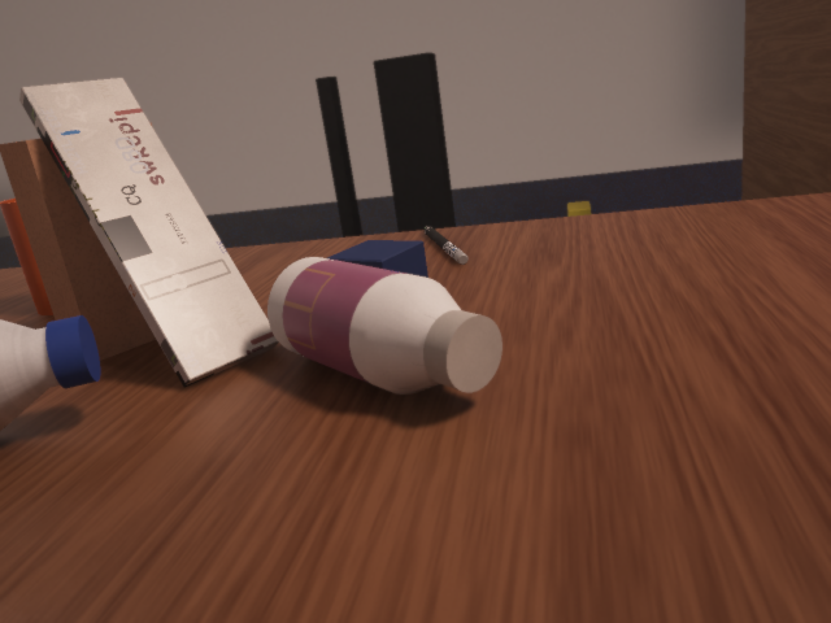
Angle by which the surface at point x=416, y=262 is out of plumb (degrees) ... 0
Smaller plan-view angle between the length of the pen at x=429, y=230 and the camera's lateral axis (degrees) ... 79
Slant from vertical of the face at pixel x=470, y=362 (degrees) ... 0
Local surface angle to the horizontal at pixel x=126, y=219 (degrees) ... 55
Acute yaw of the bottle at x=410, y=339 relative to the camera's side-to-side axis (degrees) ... 50
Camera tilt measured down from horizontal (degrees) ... 19
